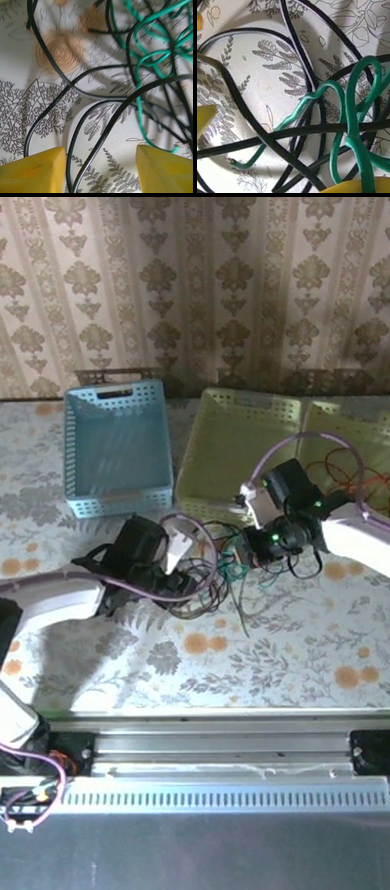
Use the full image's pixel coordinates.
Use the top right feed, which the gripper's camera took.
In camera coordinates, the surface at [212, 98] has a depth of 22.0 cm.
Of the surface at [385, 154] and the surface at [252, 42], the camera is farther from the surface at [252, 42].
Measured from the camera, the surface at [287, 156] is 16.6 cm away.
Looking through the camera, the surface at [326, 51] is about 17.6 cm away.
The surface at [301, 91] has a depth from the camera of 18.5 cm.
